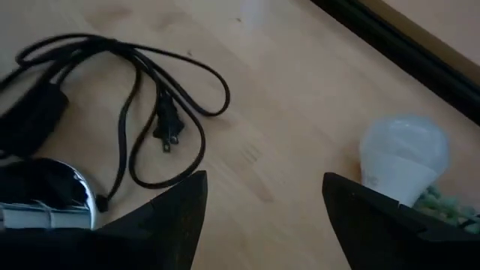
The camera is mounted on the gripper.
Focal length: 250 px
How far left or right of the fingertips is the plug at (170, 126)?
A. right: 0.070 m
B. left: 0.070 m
B. left: 0.070 m
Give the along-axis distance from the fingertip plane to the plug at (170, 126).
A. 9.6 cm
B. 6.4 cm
A. 9.6 cm
